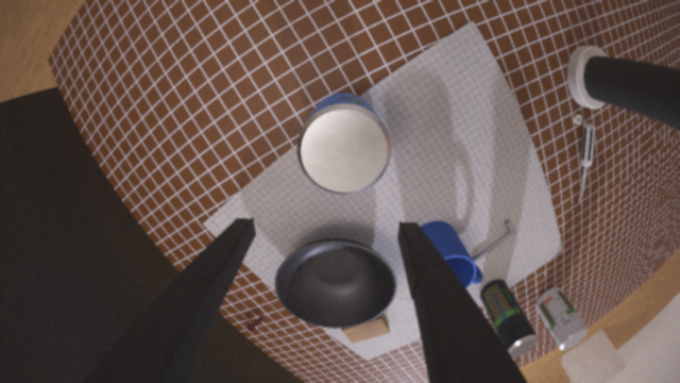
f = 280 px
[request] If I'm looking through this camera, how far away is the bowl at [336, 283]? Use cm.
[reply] The camera is 40.7 cm from the bowl at [336, 283].
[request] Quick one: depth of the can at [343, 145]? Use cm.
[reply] About 21.0 cm from the camera.
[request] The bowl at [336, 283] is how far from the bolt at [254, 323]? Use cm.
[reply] Approximately 18.1 cm.
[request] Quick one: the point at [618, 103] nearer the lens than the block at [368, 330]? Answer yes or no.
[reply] Yes
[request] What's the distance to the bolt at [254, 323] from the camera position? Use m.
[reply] Somewhere near 0.448 m.
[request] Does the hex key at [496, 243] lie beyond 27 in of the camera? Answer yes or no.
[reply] No
